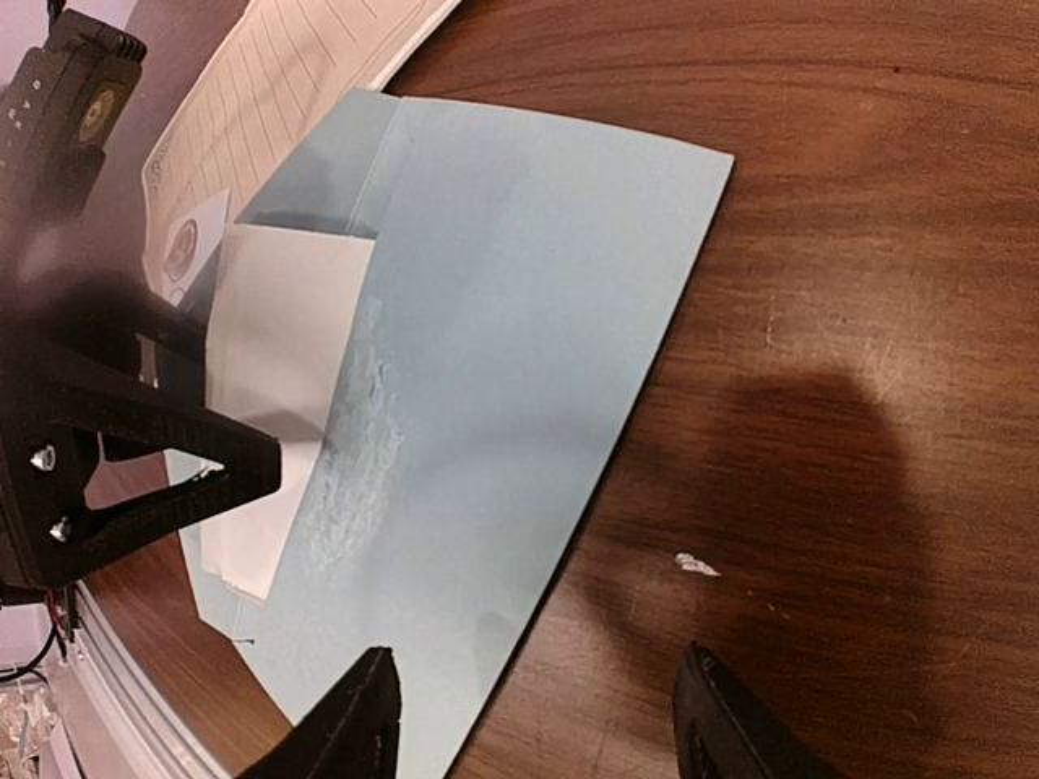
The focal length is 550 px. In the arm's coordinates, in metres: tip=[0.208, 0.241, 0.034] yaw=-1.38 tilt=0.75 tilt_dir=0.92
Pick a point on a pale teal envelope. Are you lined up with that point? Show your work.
Pale teal envelope: pixel (539, 236)
Where the gripper would land if lowered vertically: (596, 640)
Gap right in the picture ≈ -0.011 m
Gap up in the picture ≈ 0.094 m
Picture right, in the arm's axes = (cos(yaw), sin(yaw)) = (cos(-1.38), sin(-1.38)) = (0.190, -0.982)
Picture up, in the arm's axes = (-sin(yaw), cos(yaw)) = (0.982, 0.190)
Move = gap right × picture right + gap up × picture up = -0.011 × (0.190, -0.982) + 0.094 × (0.982, 0.190) = (0.090, 0.029) m
Target = tip + move = (0.208, 0.241) + (0.090, 0.029) = (0.298, 0.270) m
Length of the move = √(0.090² + 0.029²) = 0.095 m
Lined up (within 0.02 m)? 0.095 ≥ 0.02, so no
